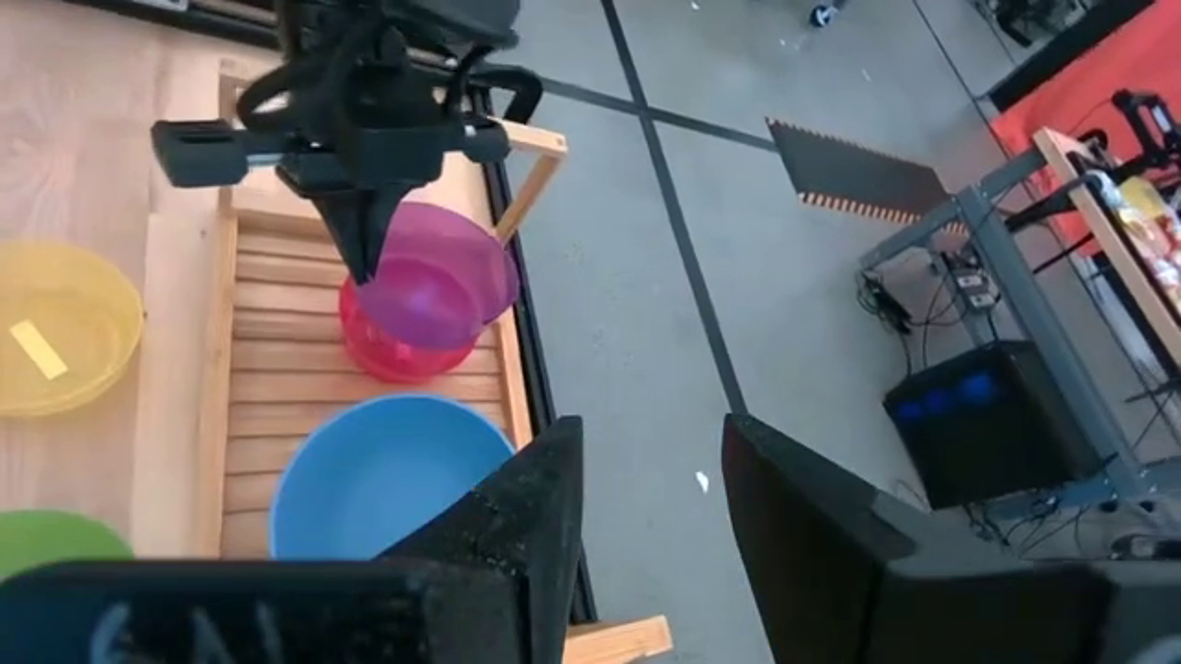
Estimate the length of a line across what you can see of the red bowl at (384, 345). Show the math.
Physical size ≈ 9.9 cm
Edge pixels: (340, 318), (448, 372)
Size in the image = √((448 − 340)² + (372 − 318)²) = 121 px
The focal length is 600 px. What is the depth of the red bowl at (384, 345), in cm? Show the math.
Depth = focal length × physical size ÷ size in the image = 600 × 9.9 ÷ 121 = 49.1 cm
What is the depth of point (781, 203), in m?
2.566
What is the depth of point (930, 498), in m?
2.178
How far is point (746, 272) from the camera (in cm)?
223.6
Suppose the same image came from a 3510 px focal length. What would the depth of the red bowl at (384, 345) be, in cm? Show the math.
Depth = focal length × physical size ÷ size in the image = 3510 × 9.9 ÷ 121 = 287.2 cm
